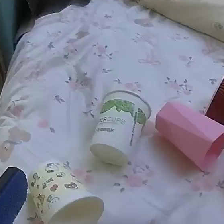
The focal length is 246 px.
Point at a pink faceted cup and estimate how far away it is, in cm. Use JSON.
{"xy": [191, 134], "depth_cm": 30.1}
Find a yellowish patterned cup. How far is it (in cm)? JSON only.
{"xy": [63, 199], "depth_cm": 20.8}
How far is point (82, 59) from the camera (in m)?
0.49
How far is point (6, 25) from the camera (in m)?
0.46
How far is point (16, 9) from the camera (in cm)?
51.6
